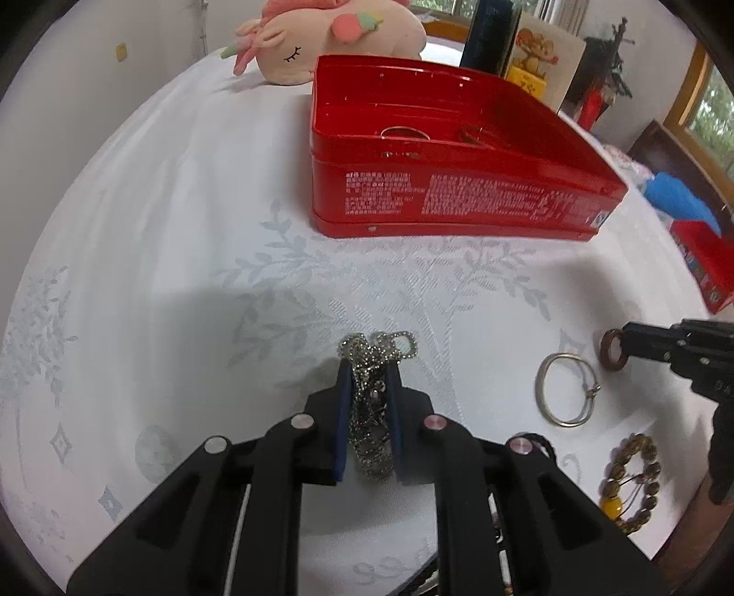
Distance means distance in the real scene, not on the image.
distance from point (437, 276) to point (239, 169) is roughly 17.7 centimetres
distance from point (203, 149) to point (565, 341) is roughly 34.4 centimetres
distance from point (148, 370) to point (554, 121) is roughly 40.5 centimetres
